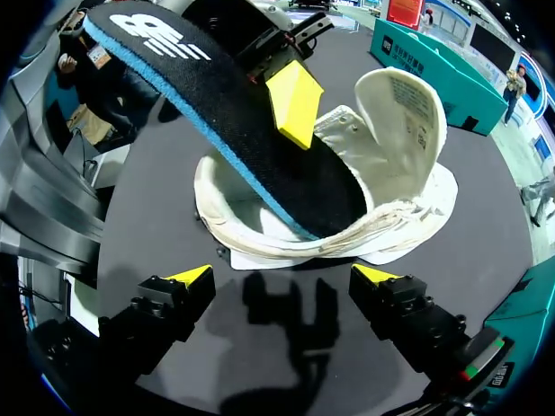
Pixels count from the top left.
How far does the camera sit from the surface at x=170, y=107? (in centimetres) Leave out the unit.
33.2
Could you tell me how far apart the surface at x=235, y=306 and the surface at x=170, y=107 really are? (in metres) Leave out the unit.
0.408
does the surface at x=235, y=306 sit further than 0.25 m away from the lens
No
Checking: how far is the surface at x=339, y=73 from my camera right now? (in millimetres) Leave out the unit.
341
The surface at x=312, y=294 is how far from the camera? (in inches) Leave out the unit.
7.1
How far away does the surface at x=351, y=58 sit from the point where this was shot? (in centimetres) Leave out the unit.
38.3
